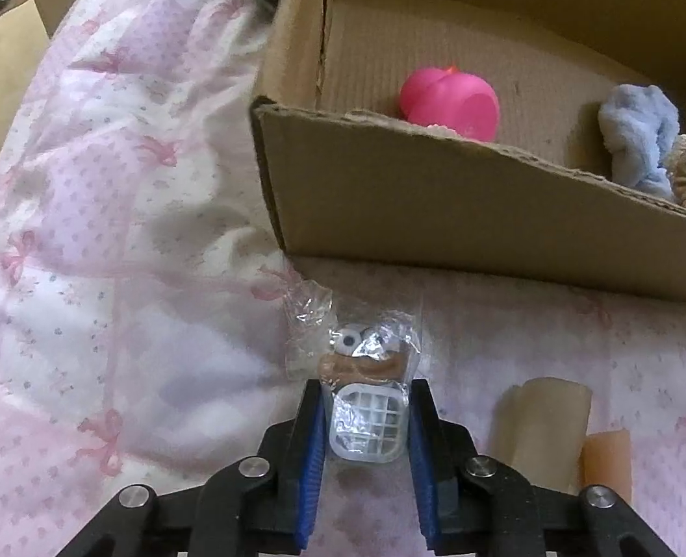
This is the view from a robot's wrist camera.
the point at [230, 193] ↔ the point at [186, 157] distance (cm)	3.1
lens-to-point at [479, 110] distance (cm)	14.3
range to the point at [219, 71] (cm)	19.1
